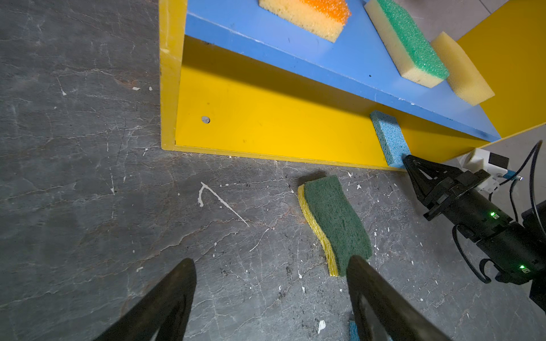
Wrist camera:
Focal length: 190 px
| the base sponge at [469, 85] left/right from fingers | 28.3 cm right |
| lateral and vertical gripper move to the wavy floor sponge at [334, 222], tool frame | 7.9 cm right / 8.5 cm down |
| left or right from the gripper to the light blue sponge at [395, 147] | Right |
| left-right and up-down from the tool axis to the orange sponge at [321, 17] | 3.7 cm right / 11.5 cm up |
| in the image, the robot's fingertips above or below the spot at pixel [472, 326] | Above |
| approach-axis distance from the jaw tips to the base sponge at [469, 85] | 22.8 cm |
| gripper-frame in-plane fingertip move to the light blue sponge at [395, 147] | 24.8 cm right / 5.9 cm down |
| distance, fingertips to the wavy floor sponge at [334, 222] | 16.9 cm |
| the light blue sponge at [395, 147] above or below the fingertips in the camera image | Above |
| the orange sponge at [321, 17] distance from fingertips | 16.5 cm |
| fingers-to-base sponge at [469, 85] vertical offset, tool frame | 5.7 cm up |
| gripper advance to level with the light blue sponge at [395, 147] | 29.4 cm |
